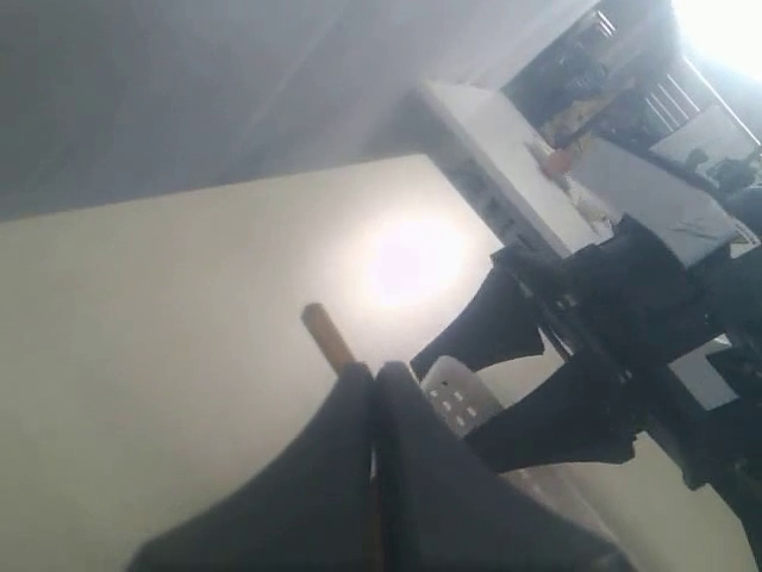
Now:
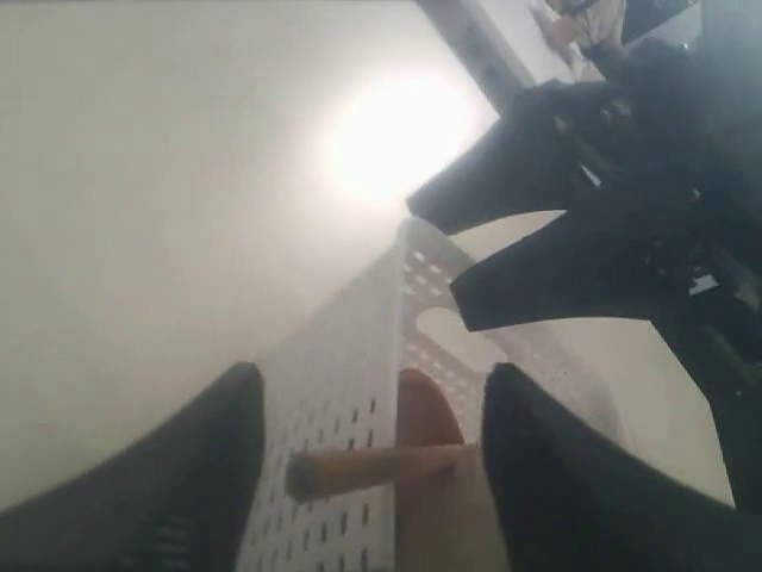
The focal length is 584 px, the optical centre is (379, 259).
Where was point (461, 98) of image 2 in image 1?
[467, 231]
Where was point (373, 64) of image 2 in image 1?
[389, 210]
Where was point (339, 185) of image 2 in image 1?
[367, 319]
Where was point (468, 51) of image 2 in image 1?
[470, 185]
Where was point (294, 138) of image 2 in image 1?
[328, 281]
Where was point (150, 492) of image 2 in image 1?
on the gripper
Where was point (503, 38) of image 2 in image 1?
[501, 173]
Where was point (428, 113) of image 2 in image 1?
[439, 248]
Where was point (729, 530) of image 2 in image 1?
on the gripper
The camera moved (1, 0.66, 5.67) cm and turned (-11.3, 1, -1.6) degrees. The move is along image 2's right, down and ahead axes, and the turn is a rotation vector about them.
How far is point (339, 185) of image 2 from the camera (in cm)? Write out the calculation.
Same point in image 1: (367, 319)
Lens distortion: small
Without the rotation = (367, 319) rotated by (11.3, -1, 1.6) degrees = (357, 203)
Shift in x = 357 - 339 = 18 px
Pixels from centre = 357 - 379 = -22 px
Depth = (focal length * move right - pixels from centre * move ahead) / shift = (584 * 1 - (-22) * 5.67) / 18 = (584 - (-124.74)) / 18 = 708.74 / 18 = 39.4 cm
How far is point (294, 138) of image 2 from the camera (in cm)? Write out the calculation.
Same point in image 1: (328, 281)
Lens distortion: small
Without the rotation = (328, 281) rotated by (11.3, -1, 1.6) degrees = (318, 163)
Shift in y = 163 - 138 = 25 px
Pixels from centre = 163 - 259 = -96 px
Depth = (focal length * move down - pixels from centre * move ahead) / shift = (584 * 0.66 - (-96) * 5.67) / 25 = (385.44 - (-544.32)) / 25 = 929.76 / 25 = 37.2 cm
